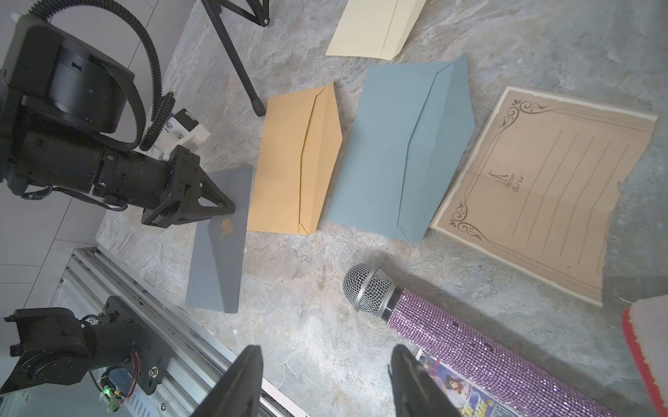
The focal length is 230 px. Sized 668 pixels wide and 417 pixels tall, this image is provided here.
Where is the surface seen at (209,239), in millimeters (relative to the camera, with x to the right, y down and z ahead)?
(-194, 30, 396)

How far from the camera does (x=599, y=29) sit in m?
0.244

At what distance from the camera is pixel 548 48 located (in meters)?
0.259

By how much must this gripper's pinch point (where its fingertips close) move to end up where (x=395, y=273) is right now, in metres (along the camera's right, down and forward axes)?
(0.083, 0.007, 0.178)

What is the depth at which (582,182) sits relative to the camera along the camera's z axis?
22.4cm

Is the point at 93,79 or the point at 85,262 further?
the point at 85,262

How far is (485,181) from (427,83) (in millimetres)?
142

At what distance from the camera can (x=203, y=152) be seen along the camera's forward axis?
44.8 cm

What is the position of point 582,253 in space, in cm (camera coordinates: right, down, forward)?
(23.8, 2.7, 21.5)

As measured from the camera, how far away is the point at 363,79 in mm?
342

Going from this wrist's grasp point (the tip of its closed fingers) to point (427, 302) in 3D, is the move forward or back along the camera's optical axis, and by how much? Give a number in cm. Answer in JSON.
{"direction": "forward", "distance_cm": 14.2}

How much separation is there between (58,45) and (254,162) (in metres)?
0.231

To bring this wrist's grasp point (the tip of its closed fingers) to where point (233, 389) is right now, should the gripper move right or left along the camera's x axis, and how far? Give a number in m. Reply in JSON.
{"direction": "left", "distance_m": 0.027}

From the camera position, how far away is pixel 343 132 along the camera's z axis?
33.9 centimetres

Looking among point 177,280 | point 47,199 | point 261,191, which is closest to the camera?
point 261,191

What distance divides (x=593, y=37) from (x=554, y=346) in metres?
0.296

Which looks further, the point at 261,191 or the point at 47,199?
the point at 47,199

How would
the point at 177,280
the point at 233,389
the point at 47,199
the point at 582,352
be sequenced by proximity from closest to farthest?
the point at 233,389
the point at 582,352
the point at 177,280
the point at 47,199

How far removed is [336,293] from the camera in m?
0.296

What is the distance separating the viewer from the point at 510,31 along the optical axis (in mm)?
278

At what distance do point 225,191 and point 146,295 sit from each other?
23.9cm

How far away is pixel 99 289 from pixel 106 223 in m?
0.141

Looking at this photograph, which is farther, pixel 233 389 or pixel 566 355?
pixel 566 355

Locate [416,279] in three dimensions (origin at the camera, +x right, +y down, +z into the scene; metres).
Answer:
(0.105, 0.061, 0.264)

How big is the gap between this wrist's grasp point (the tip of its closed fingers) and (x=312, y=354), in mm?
223

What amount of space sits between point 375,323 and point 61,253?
719mm

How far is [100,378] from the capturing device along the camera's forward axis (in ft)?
1.256
